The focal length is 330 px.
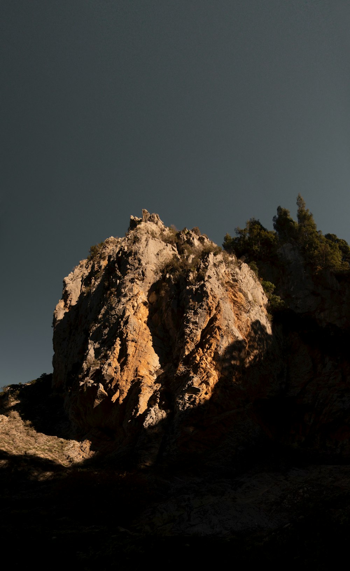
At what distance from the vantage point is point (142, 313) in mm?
19516

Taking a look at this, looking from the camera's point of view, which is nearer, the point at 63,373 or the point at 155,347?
the point at 155,347

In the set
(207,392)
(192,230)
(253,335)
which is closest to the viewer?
(207,392)

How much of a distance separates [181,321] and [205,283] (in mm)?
2497

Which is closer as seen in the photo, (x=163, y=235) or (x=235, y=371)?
(x=235, y=371)

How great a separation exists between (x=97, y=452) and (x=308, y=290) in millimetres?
17246

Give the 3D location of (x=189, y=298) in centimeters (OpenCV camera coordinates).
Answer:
(81, 72, 1828)

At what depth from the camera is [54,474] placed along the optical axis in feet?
46.1

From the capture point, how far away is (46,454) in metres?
15.8

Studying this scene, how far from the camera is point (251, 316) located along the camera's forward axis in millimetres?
18703

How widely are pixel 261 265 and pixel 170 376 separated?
1509 centimetres

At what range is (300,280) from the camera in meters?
24.9

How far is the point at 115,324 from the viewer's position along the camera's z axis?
63.1 feet

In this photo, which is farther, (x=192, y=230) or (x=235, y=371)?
(x=192, y=230)

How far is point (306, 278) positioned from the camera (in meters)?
24.9

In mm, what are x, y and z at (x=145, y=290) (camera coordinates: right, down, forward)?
(-1870, 317, 20859)

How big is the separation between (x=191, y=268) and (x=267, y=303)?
5820 mm

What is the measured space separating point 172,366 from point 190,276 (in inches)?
210

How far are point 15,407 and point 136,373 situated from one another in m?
9.66

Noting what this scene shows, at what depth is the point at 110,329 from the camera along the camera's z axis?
19234mm

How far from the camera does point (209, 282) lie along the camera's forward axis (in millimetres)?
18516

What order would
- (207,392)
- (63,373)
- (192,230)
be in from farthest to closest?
(192,230)
(63,373)
(207,392)

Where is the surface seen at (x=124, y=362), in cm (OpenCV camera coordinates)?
(-265, 401, 1734)
